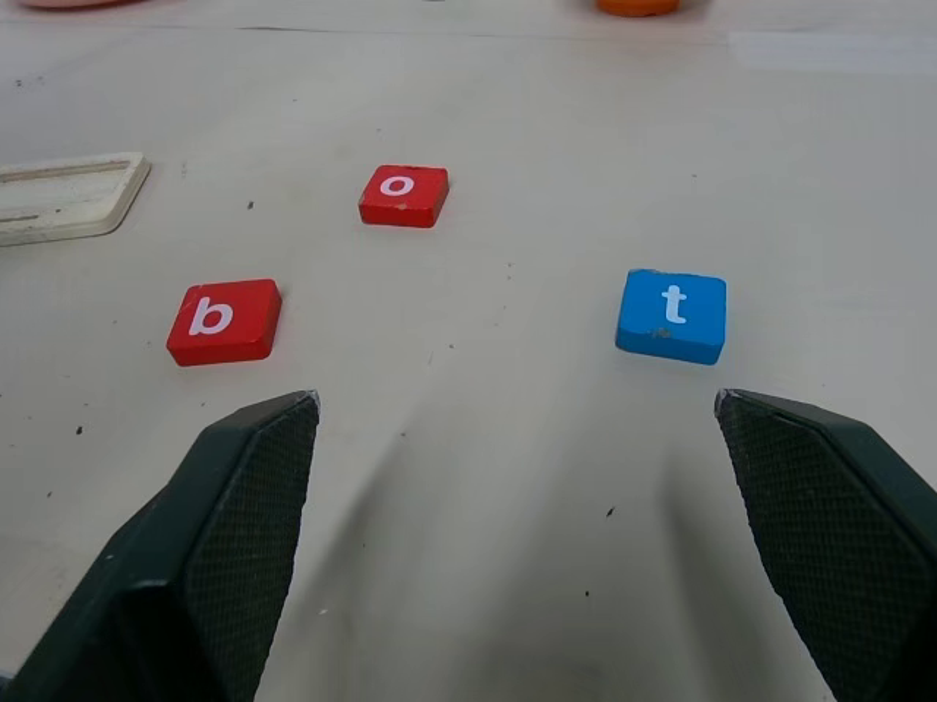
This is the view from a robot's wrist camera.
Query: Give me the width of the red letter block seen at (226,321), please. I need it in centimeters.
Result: About 3.3 centimeters.
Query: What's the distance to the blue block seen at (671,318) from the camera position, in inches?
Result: About 6.7 inches.
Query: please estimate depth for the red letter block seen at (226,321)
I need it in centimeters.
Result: About 18.9 centimeters.
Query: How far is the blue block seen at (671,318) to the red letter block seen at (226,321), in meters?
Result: About 0.141 meters.
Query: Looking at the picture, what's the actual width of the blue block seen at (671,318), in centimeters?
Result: About 3.0 centimeters.
